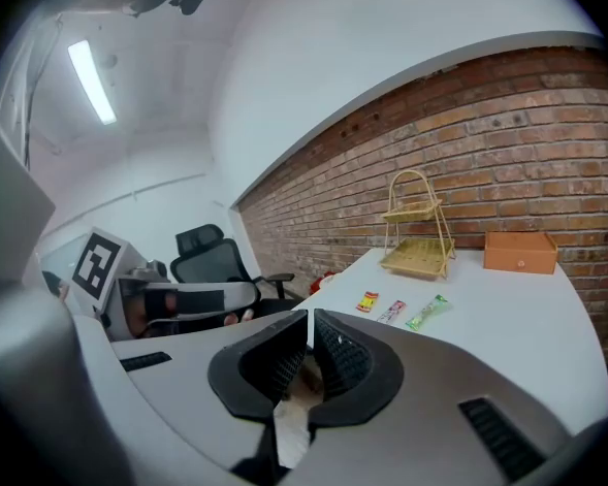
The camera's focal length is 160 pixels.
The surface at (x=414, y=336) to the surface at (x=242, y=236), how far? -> 2.87 metres
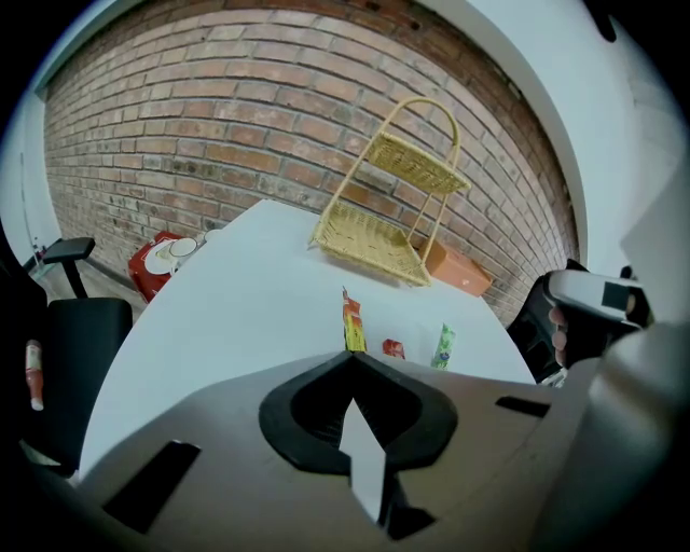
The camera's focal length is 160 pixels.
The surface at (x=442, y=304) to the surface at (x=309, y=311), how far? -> 0.31 metres
